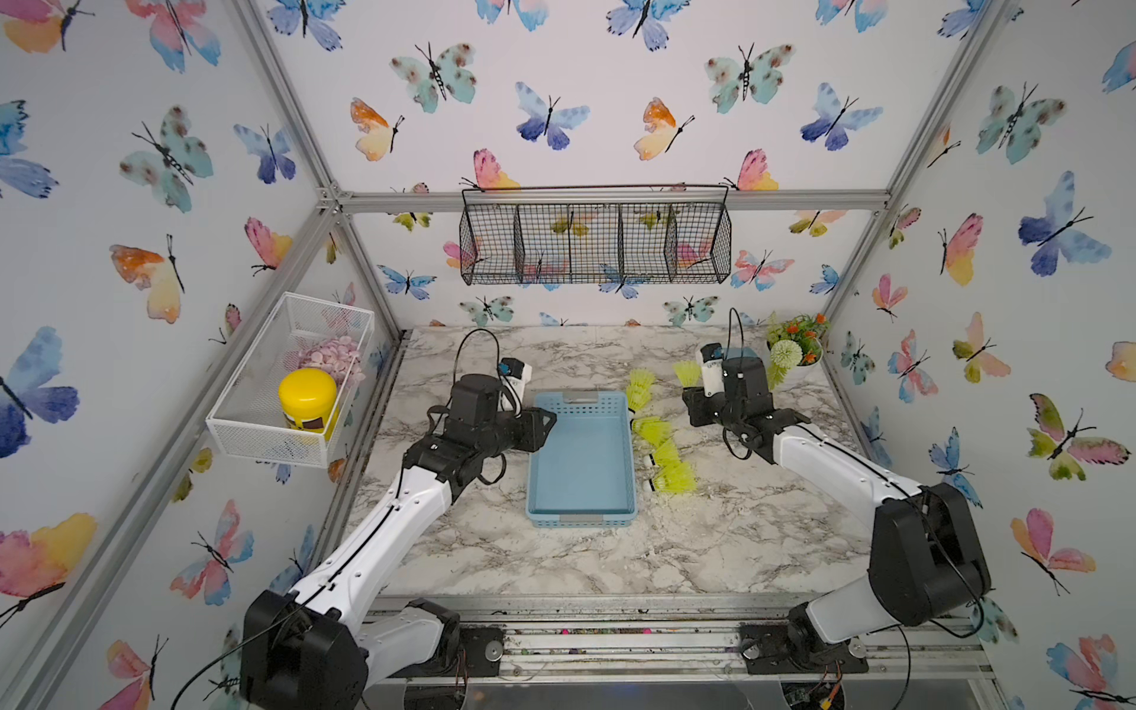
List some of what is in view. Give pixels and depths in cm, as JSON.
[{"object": "aluminium base rail", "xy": [669, 638], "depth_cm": 77.5}, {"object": "artificial plant in white pot", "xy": [795, 342], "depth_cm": 99.8}]
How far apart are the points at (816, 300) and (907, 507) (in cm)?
83.1
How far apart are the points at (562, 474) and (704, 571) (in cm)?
33.8
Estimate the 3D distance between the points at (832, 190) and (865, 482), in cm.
71.4
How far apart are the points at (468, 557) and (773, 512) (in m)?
0.617
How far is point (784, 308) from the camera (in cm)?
121.0
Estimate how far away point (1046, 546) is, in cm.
64.1
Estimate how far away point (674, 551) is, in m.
0.867
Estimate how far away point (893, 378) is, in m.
0.971
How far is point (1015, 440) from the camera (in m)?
0.666
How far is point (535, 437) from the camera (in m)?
0.695
